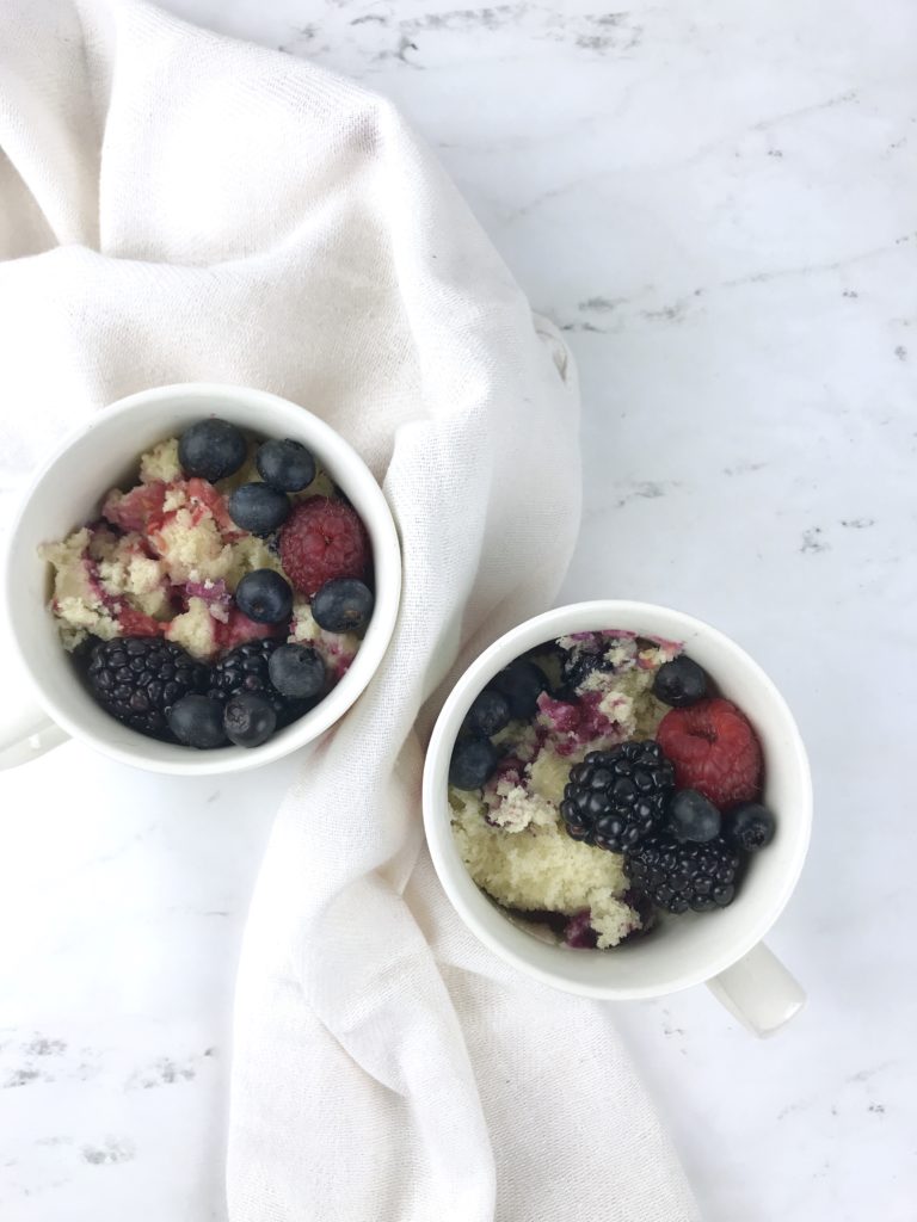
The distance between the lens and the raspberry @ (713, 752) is 15 inches.
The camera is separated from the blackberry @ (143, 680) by 15 inches.
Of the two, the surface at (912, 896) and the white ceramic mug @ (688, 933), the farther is the surface at (912, 896).
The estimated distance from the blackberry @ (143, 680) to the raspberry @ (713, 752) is 5 inches.
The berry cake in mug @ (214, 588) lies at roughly 15 inches from the camera.
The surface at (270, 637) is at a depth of 15 inches.
